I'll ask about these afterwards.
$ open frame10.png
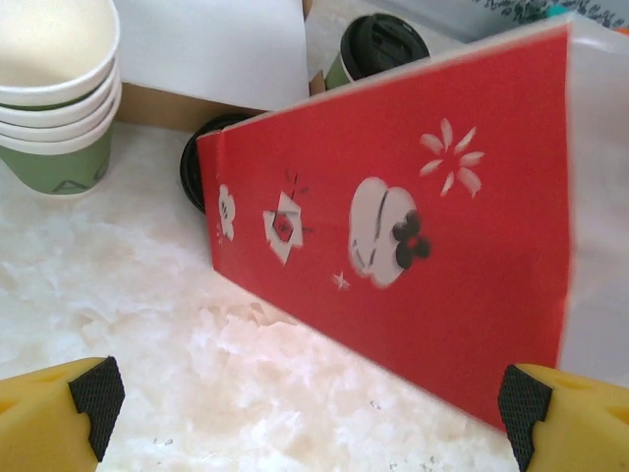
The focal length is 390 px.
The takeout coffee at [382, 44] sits 13 inches from the camera.
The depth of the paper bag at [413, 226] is 6 inches.
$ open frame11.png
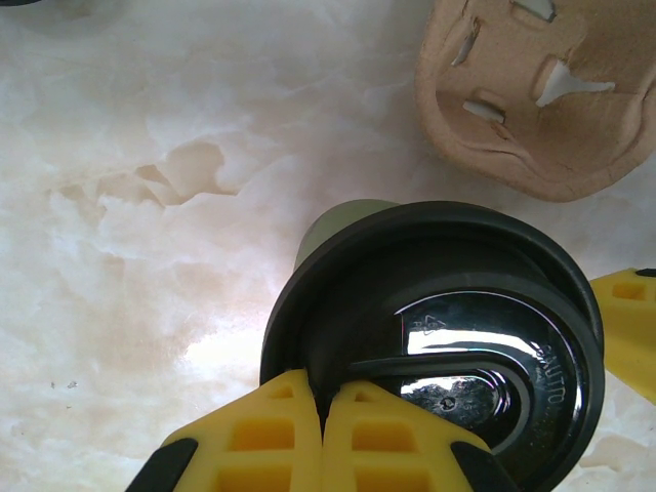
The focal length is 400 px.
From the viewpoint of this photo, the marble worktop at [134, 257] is 8 inches away.
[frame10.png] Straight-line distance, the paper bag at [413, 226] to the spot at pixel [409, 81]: 2 inches.
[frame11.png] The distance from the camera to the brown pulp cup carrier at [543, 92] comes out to 8 inches.
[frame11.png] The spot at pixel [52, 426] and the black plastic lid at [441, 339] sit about 9 inches from each other.
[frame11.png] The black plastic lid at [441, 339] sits 3 inches from the camera.
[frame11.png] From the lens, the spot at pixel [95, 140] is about 7 inches away.
